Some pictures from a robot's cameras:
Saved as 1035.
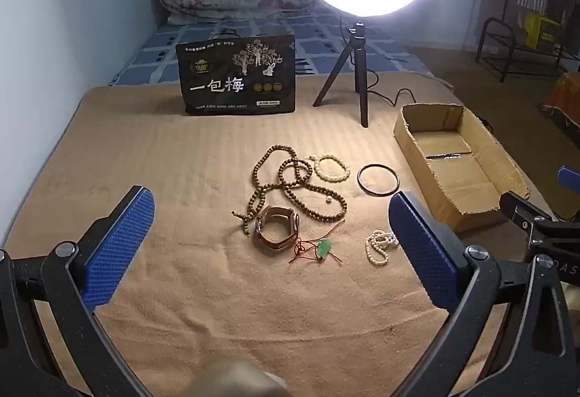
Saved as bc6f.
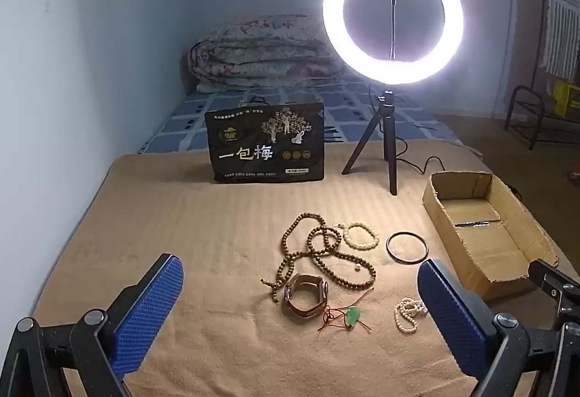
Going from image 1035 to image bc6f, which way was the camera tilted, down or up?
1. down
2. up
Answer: 2
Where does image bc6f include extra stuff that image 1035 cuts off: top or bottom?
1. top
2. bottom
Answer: 1
